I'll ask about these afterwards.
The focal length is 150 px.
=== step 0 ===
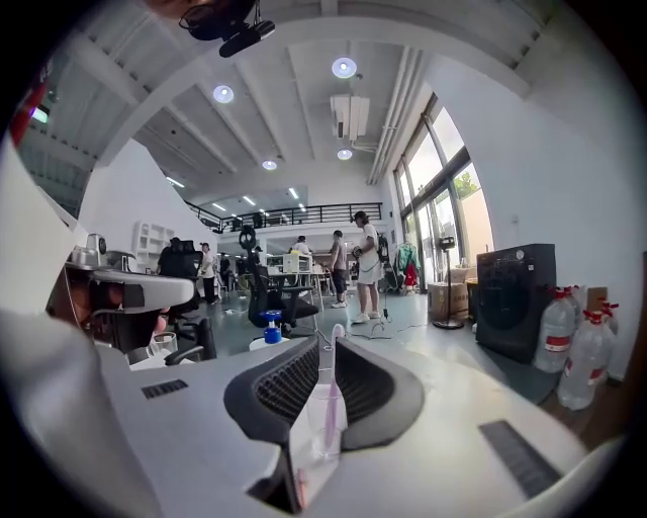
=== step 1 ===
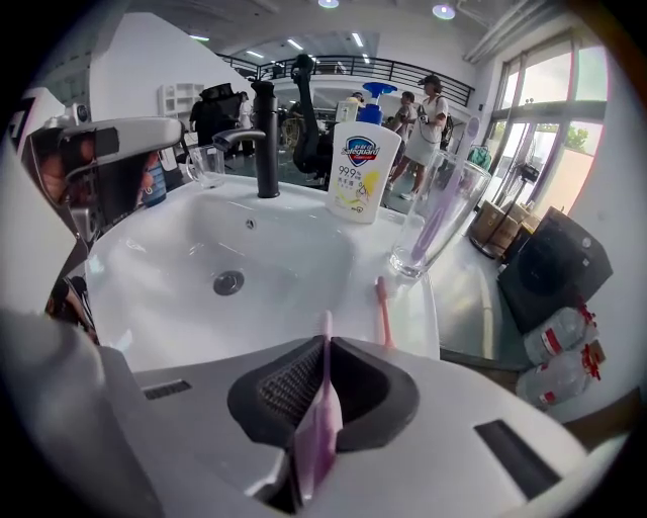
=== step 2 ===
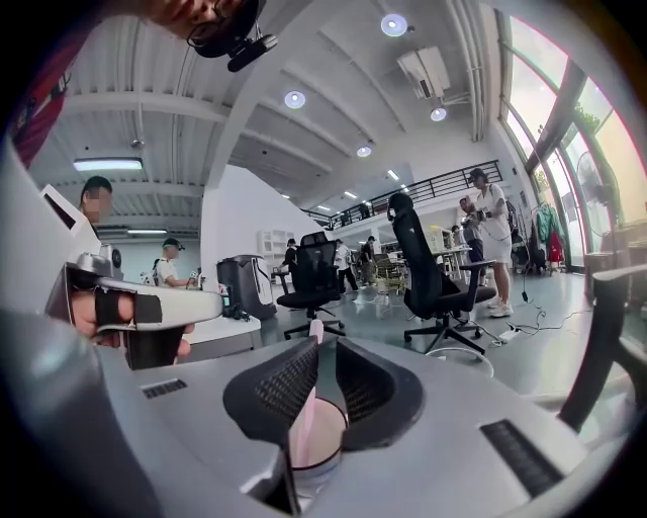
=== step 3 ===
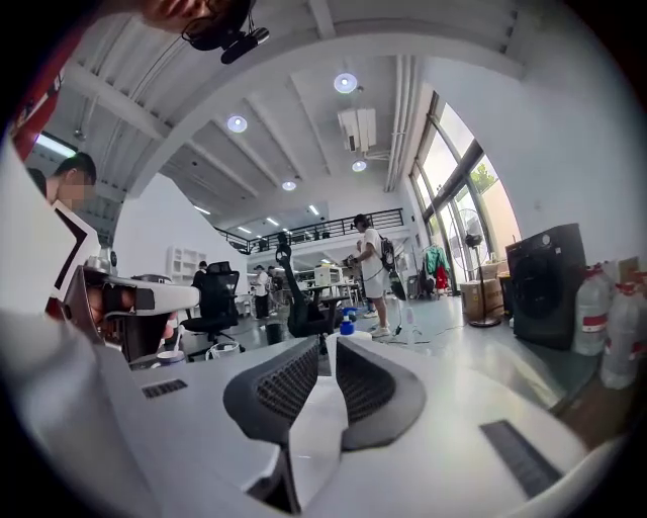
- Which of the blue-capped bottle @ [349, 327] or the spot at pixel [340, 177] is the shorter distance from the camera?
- the blue-capped bottle @ [349, 327]
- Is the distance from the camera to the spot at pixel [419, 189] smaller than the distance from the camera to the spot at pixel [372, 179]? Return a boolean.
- true
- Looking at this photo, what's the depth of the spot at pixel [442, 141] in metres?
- about 2.66m
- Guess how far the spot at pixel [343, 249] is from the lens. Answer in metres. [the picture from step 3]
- about 6.98m
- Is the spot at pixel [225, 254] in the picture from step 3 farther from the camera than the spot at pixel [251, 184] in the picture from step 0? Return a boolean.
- false
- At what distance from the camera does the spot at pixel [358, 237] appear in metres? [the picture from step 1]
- about 0.22m
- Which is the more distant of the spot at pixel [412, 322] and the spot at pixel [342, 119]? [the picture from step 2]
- the spot at pixel [342, 119]
